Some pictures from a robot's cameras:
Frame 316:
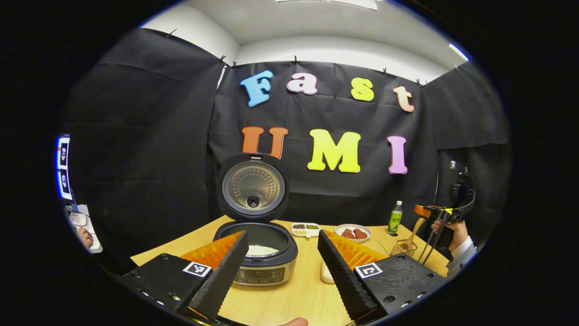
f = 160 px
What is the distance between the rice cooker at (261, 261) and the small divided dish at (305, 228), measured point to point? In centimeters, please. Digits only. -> 50.3
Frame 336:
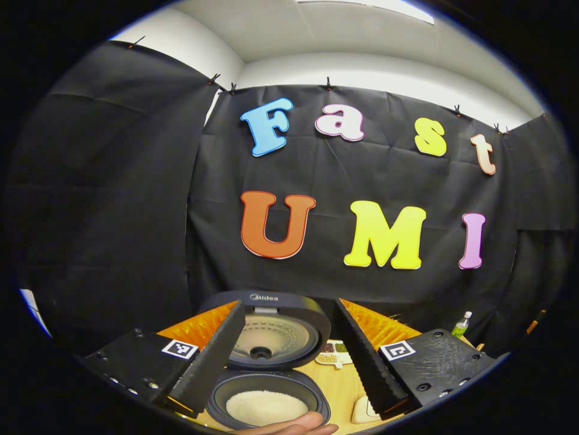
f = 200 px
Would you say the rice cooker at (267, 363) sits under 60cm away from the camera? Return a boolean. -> True
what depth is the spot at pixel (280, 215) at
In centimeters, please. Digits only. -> 75.8
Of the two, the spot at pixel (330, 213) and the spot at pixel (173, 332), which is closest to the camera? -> spot at pixel (173, 332)
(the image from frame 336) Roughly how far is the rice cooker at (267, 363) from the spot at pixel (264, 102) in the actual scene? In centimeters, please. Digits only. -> 114.1
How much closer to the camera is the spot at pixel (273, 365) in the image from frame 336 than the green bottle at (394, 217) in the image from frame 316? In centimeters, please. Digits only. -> 32.3
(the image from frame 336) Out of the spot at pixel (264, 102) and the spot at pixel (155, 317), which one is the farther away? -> spot at pixel (264, 102)
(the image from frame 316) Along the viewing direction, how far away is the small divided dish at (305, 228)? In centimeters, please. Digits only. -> 72.2
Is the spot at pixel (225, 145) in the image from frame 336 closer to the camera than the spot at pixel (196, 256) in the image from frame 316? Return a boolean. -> False
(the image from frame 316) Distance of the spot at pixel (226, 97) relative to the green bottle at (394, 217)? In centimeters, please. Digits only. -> 140.7
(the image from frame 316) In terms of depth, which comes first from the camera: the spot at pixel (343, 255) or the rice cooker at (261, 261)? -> spot at pixel (343, 255)
